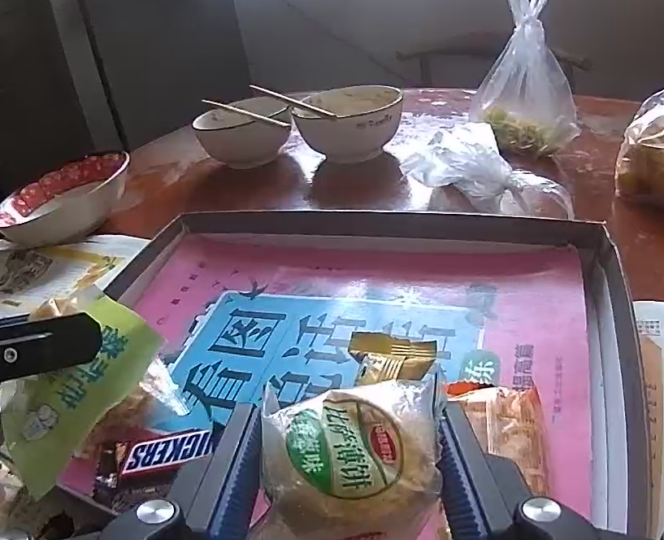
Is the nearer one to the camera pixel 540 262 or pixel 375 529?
pixel 375 529

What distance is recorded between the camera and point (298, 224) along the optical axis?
340 millimetres

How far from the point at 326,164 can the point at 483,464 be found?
1.443 feet

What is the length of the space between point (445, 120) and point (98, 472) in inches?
20.14

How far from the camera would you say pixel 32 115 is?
2.946 ft

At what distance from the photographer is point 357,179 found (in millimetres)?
459

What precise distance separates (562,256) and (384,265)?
0.111 m

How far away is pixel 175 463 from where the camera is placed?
0.197 m

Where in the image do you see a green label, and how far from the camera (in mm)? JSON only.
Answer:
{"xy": [349, 455], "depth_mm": 103}

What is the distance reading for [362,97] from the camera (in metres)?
0.519

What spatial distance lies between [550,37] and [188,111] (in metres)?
0.905

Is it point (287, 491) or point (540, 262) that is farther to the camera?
point (540, 262)

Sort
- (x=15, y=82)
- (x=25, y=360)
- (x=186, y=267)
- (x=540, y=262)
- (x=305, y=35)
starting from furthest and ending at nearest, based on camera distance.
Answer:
(x=305, y=35)
(x=15, y=82)
(x=186, y=267)
(x=540, y=262)
(x=25, y=360)

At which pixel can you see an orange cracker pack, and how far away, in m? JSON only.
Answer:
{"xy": [507, 426], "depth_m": 0.176}

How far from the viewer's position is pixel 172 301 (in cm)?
32.3

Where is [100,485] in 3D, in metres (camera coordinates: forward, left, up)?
(0.198, 0.108, -0.098)

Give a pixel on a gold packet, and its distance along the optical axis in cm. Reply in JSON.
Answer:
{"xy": [393, 357], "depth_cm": 21.1}

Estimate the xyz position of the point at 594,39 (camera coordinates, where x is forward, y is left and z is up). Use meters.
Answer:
(1.007, -0.634, 0.571)

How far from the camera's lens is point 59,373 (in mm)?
167

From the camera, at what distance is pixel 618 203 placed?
1.174 ft
